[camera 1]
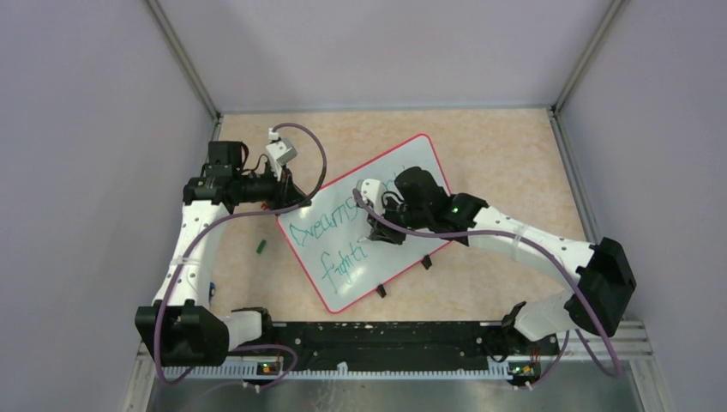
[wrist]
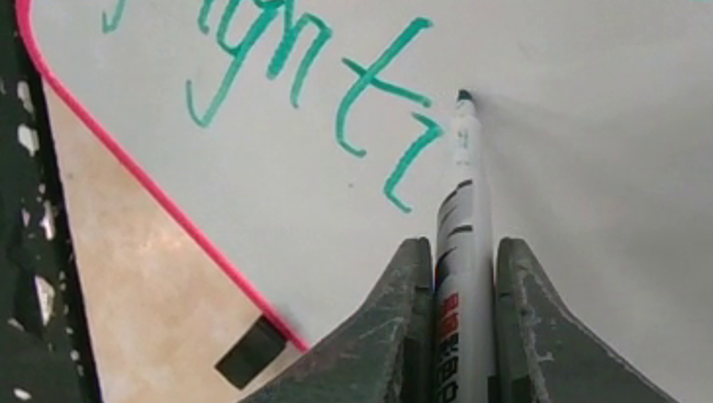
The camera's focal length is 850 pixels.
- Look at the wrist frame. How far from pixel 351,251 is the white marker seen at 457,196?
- Approximately 10.3 centimeters
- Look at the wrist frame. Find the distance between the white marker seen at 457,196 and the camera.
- Approximately 15.3 centimeters
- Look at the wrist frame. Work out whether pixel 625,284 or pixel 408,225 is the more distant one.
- Pixel 408,225
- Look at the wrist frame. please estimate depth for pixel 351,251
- Approximately 25.3 centimeters
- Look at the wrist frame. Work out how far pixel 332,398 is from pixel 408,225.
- Approximately 15.2 centimeters
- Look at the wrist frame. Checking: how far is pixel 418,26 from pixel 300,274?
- Approximately 11.1 centimeters
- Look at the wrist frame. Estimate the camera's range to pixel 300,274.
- Approximately 27.7 centimeters
